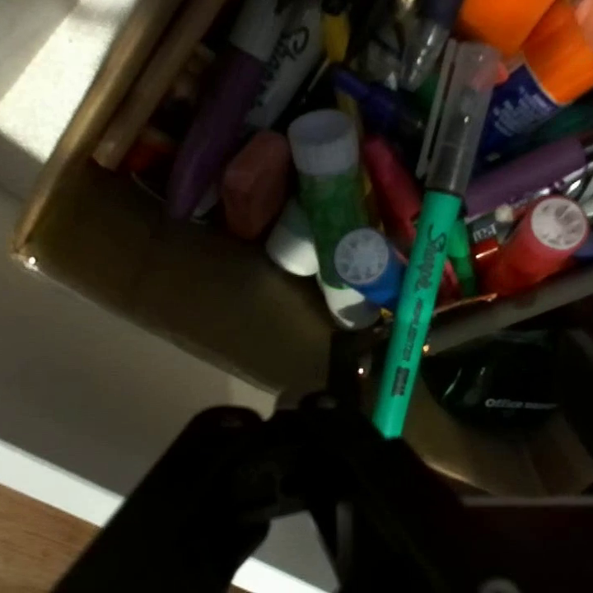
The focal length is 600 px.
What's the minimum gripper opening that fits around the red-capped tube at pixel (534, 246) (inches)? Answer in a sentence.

Side to side, the width of the red-capped tube at pixel (534, 246) is about 0.8 in.

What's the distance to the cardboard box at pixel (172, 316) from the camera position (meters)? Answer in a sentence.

Measured from the camera, the cardboard box at pixel (172, 316) is 0.156 m away.

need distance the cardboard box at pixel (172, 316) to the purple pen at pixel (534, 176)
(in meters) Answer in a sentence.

The distance separating the cardboard box at pixel (172, 316) and the purple pen at pixel (534, 176) is roughly 0.111 m.

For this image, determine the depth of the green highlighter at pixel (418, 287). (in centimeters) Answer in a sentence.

Along the camera's viewing axis, the green highlighter at pixel (418, 287) is 17.3 cm out.

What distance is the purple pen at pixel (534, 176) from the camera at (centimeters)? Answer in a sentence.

The z-distance from the camera to the purple pen at pixel (534, 176) is 18.0 cm.

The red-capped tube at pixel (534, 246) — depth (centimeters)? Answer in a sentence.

The distance between the lens and the red-capped tube at pixel (534, 246) is 18.5 cm.

